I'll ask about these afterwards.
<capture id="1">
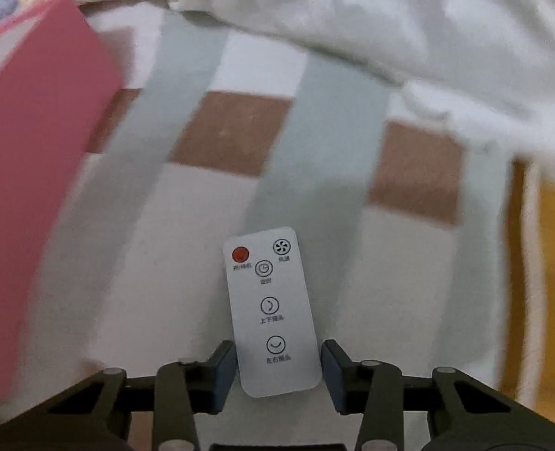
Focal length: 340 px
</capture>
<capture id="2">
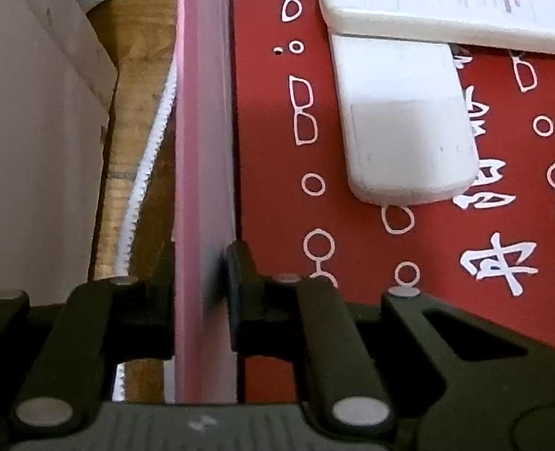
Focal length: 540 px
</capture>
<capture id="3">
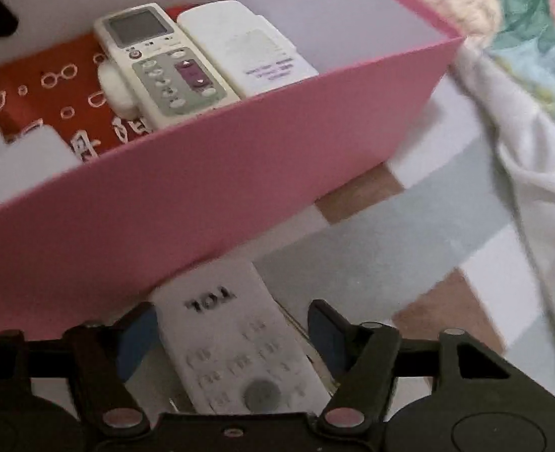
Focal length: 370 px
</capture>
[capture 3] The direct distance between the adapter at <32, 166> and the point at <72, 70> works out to 11 cm.
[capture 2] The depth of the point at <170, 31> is 28 cm.
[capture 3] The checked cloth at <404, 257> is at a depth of 22 cm.
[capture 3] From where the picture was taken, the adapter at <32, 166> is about 15 cm away.
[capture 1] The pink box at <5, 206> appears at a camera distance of 17 cm.
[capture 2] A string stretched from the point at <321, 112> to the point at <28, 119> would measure 12 cm.
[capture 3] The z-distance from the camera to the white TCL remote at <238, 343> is 16 cm.
